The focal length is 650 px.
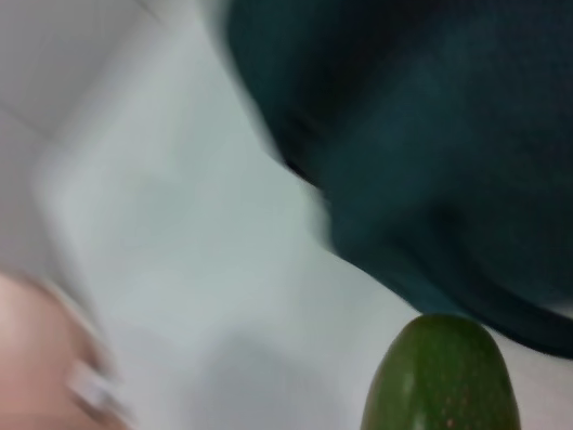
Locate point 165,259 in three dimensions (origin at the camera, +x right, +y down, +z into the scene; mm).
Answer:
(-101, 37, 545)

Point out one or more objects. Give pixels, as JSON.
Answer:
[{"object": "bag", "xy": [438, 122]}]

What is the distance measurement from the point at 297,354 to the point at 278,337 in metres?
0.021

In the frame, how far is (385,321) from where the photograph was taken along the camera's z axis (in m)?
0.379

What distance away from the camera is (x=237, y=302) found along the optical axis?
0.471 meters

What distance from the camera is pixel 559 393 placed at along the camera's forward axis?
0.291 meters

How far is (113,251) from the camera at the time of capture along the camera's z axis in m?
0.597

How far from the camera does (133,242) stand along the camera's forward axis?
0.584m

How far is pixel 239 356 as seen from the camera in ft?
1.472

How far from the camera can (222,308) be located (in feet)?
1.571

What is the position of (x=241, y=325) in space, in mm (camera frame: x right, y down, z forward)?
(-32, 78, 460)

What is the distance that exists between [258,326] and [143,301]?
0.444 ft

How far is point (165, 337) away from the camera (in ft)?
1.662
